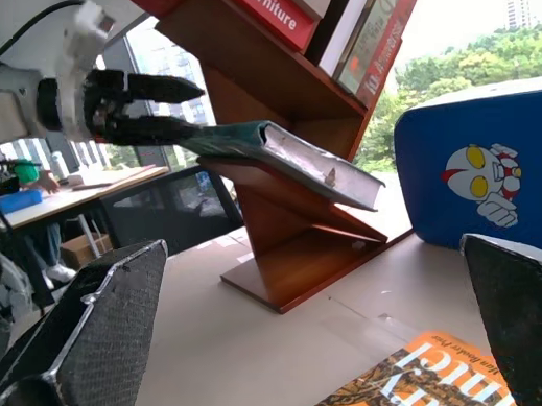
- For this image, determine the depth of the bookshelf at (295, 242). (in centimeters) A rough figure will do.
= 57
- which one closer to camera, the surface at (174, 91) or the surface at (525, 102)?
= surface at (525, 102)
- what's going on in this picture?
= a robot arm has its gripper at a book on a slanted wooden bookshelf on a table, with a blue cartoon-printed item and another book nearby and windows behind.
- If I'm looking through this camera, how far away is the surface at (527, 159)? (in centimeters) A rough figure will do.
= 33
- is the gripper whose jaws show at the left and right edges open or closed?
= wide open
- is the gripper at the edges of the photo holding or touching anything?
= no, there's nothing between its two black jaws.
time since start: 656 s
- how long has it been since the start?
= 656 seconds
